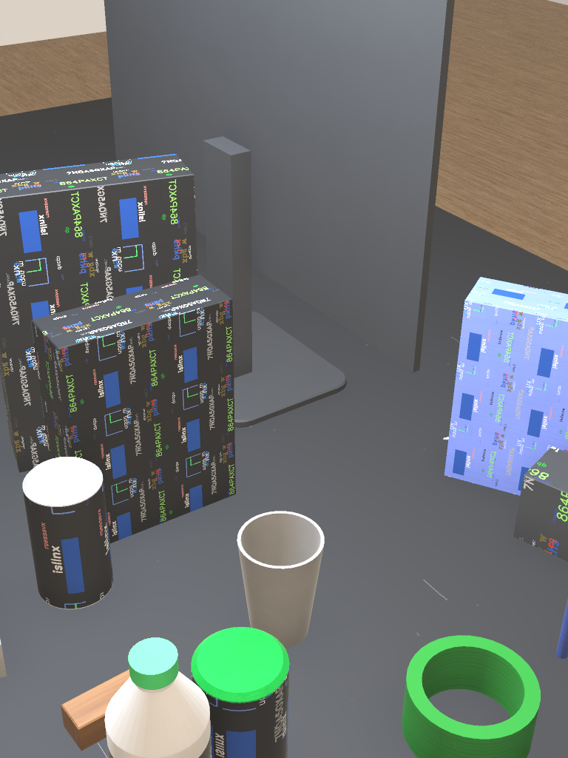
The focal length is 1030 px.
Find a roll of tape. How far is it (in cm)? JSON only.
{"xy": [475, 674], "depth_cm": 81.6}
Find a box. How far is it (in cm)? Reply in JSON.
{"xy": [144, 398], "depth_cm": 91.3}
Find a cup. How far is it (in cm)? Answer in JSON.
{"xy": [280, 586], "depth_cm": 81.2}
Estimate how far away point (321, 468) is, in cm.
107.3
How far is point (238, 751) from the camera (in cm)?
69.0
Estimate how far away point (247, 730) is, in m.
0.68
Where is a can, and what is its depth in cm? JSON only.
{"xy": [69, 531], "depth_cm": 84.6}
